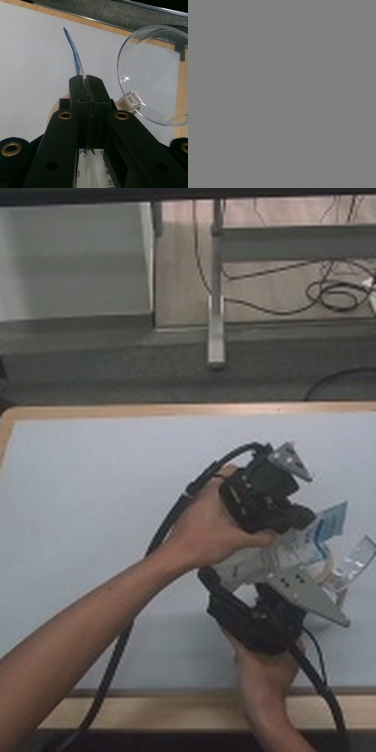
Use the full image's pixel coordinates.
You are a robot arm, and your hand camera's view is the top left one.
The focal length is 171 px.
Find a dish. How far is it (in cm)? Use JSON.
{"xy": [167, 74], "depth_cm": 31.3}
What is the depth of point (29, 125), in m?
0.259
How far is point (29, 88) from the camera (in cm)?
28.6
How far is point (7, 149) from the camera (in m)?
0.062
